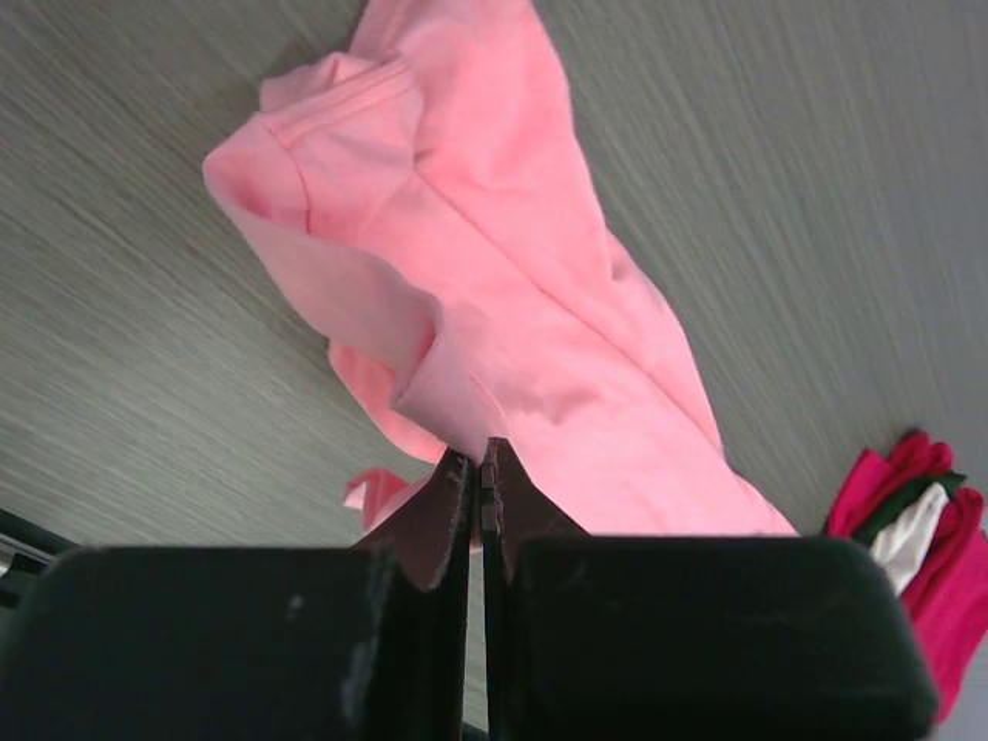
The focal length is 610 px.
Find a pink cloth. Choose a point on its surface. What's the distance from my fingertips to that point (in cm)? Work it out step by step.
Where the fingertips would meet: pixel (481, 448), depth: about 14.9 cm
Pink cloth: pixel (406, 186), depth: about 26.7 cm
Ahead = object depth - fingertip depth = 26.7 - 14.9 = 11.8 cm
Right of the fingertips: about -3.6 cm
Down from the fingertips: about -10.1 cm
Distance = sqrt(ahead^2 + right^2 + down^2) = sqrt(11.8^2 + (-3.6)^2 + (-10.1)^2) = 15.9 cm
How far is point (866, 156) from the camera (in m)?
0.432
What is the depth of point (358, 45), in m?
0.248
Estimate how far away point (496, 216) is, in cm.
29.2
